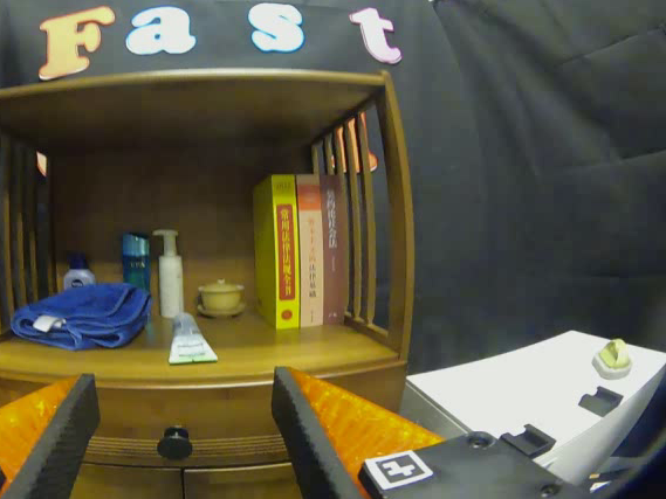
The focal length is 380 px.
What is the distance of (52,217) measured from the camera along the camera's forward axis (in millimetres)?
611

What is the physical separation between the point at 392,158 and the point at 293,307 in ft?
1.050

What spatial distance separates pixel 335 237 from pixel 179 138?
1.132ft

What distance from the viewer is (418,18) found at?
152.3cm

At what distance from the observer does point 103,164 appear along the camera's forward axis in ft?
2.182

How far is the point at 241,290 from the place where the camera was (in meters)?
0.735

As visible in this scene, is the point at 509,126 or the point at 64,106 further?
the point at 509,126

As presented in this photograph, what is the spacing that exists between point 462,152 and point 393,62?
0.503 m

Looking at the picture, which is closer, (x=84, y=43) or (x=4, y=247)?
(x=4, y=247)

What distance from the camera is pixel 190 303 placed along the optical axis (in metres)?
0.744

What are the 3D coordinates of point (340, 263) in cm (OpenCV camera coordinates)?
(1.3, 2.7, 66.5)

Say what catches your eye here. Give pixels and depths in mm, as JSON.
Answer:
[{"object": "countertop", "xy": [249, 353], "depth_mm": 506}]

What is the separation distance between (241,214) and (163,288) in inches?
9.43

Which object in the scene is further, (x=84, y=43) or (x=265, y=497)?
(x=84, y=43)

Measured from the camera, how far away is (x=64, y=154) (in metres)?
0.605

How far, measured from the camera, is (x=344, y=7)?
4.547 ft

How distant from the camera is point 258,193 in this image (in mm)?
729

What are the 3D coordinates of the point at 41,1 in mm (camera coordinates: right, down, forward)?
(-1065, -1208, 907)
